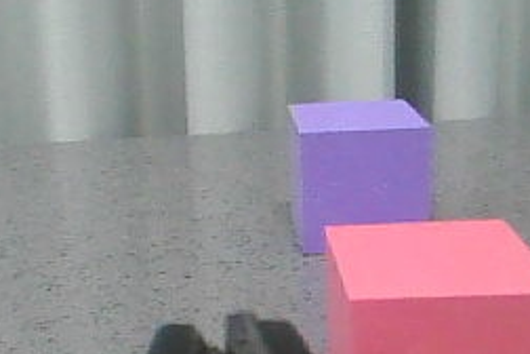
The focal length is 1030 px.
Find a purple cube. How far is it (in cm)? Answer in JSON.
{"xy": [360, 150], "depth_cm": 47.5}
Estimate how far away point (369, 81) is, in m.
0.724
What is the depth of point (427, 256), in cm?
31.4
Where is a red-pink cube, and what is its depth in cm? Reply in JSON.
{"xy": [444, 312], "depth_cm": 28.7}
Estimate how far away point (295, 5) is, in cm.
73.1
